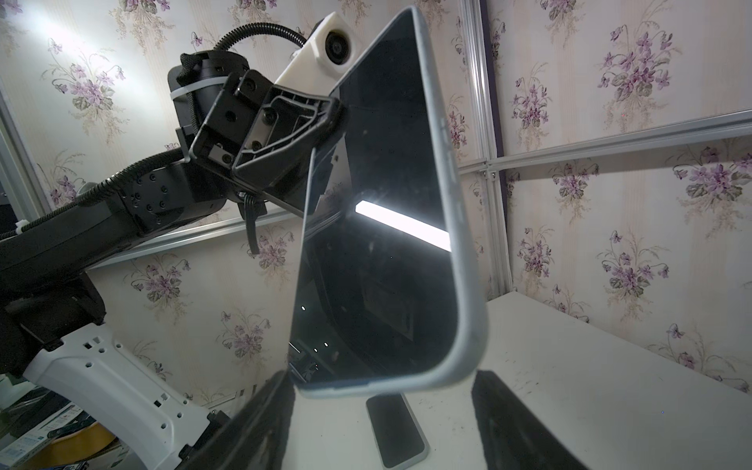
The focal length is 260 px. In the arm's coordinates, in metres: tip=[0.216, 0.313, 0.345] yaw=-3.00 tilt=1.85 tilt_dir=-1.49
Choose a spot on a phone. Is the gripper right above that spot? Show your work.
Phone: at (398, 433)
Spot straight below the gripper: (378, 383)
Offset right in the picture ≈ -0.032 m (measured in the arm's xy plane; from this camera angle, the point appears right of the landing spot)
Offset up in the picture ≈ 0.300 m (measured in the arm's xy plane; from this camera angle, the point appears below the landing spot)
Picture right, in the arm's axes = (cos(yaw), sin(yaw)) = (cos(-3.00), sin(-3.00)) = (-0.990, -0.141)
Picture up, in the arm's axes = (-sin(yaw), cos(yaw)) = (0.141, -0.990)
Move = offset right * picture right + offset up * picture up = -0.032 * (-0.990, -0.141) + 0.300 * (0.141, -0.990) = (0.074, -0.292) m
Goal = tip + move = (0.216, 0.313) + (0.074, -0.292) = (0.290, 0.021) m
Distance to move = sqrt(0.074^2 + (-0.292)^2) = 0.301 m
Lined up (within 0.02 m)? 0.301 >= 0.02, so no
